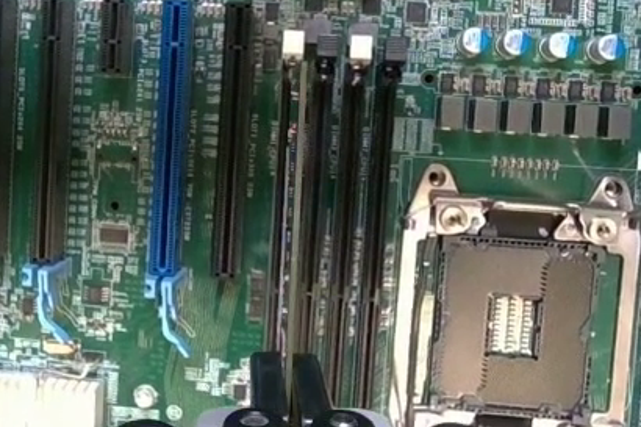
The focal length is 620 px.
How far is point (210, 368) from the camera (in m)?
0.21
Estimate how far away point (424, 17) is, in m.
0.20
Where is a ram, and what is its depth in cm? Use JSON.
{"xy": [286, 211], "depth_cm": 20.6}
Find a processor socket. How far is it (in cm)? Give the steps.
Location: (513, 307)
Edge pixels: (394, 310), (634, 327)
Size in the image = √((634 − 394)² + (327 − 310)²) = 241 px
True size ≈ 7.8 cm
Depth = focal length × true size / size in the image = 620 × 7.8 / 241 = 20.1 cm
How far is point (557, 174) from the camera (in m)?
0.20
